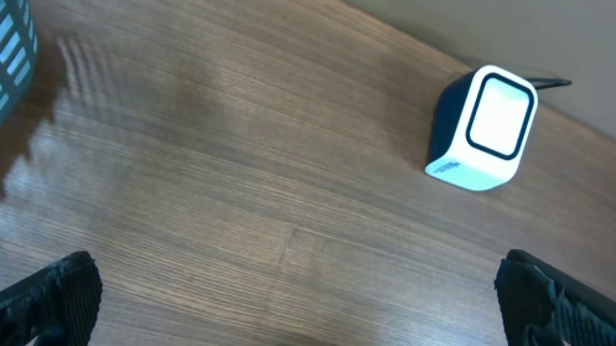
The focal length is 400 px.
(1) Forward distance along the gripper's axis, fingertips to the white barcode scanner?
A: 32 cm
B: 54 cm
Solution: A: 32 cm
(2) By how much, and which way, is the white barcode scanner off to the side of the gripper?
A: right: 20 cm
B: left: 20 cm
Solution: A: right: 20 cm
